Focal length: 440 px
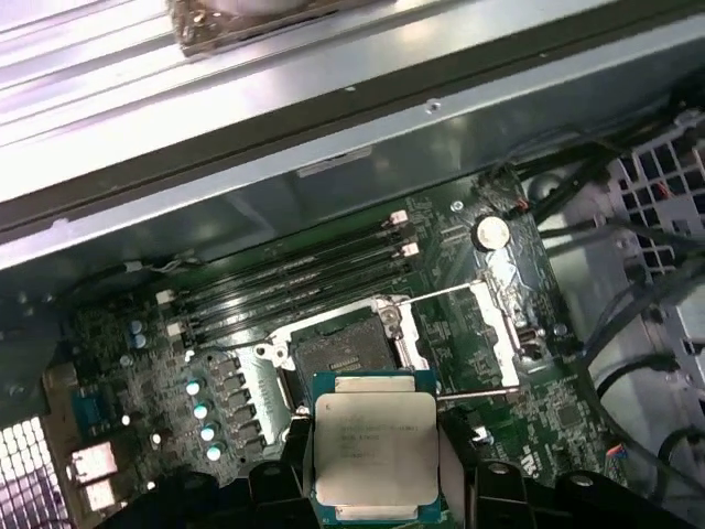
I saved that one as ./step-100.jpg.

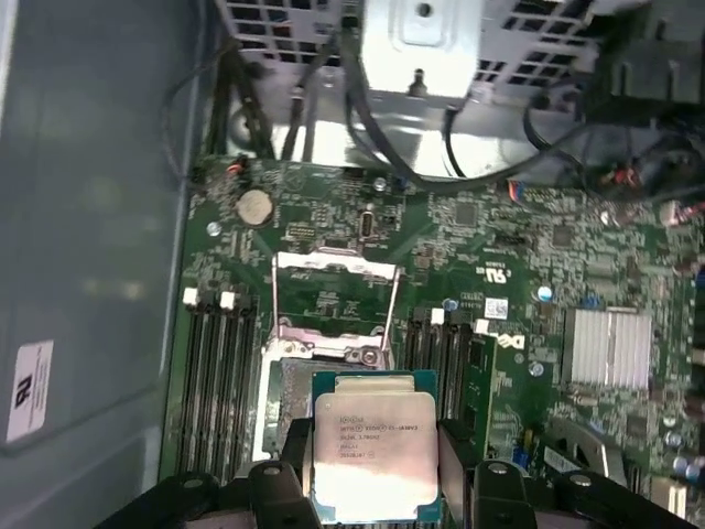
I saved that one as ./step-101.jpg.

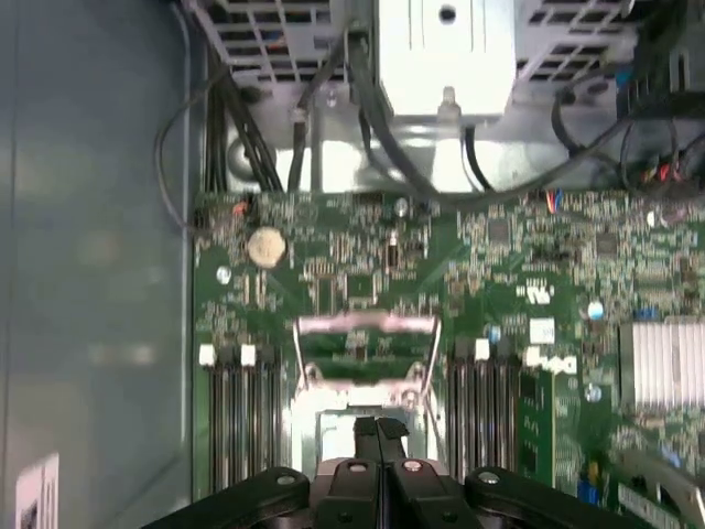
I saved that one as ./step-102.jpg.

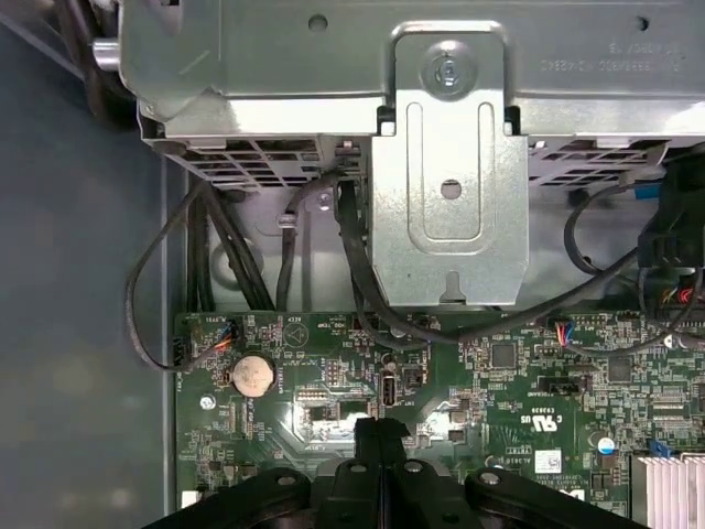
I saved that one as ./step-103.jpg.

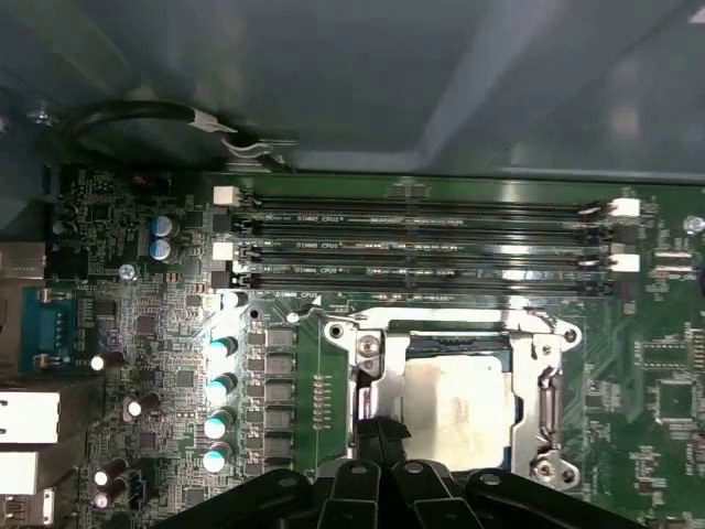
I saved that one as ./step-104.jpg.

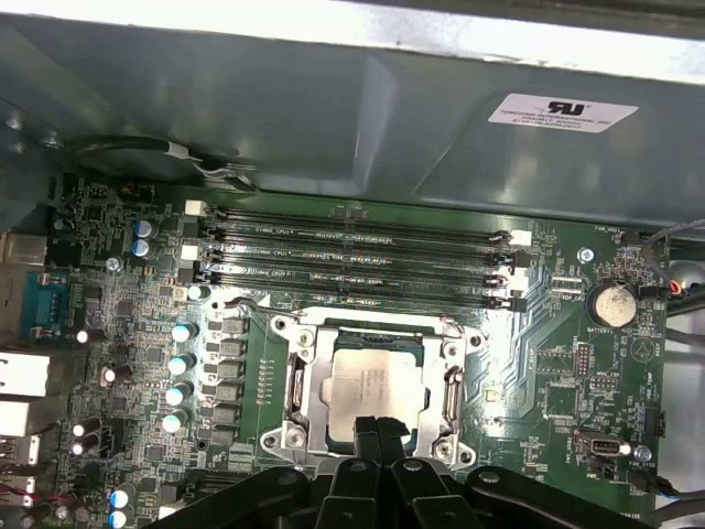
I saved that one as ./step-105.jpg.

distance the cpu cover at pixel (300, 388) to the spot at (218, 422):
4 centimeters
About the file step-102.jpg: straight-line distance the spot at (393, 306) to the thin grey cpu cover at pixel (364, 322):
2 centimeters
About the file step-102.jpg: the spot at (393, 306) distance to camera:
23 centimeters
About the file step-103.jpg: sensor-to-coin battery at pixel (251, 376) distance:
21 centimeters
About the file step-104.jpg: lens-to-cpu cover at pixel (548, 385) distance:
17 centimeters
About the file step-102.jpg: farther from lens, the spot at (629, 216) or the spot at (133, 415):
the spot at (629, 216)
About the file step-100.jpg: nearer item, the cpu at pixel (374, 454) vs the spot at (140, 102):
the cpu at pixel (374, 454)
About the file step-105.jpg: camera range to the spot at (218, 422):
20 centimeters
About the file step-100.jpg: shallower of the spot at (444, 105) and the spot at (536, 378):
the spot at (444, 105)
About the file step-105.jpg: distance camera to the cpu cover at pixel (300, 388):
20 centimeters
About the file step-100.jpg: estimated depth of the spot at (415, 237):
27 centimeters
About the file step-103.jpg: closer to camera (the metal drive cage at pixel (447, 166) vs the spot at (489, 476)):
the spot at (489, 476)
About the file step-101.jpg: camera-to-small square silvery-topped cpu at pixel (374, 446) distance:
15 centimeters
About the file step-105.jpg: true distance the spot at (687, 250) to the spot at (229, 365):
25 centimeters
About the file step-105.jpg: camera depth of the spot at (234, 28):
6 centimeters
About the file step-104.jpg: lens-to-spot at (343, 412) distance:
17 centimeters
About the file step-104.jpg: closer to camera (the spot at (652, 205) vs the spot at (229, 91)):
the spot at (229, 91)
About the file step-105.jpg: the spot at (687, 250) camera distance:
23 centimeters
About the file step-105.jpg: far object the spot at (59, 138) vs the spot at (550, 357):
the spot at (550, 357)
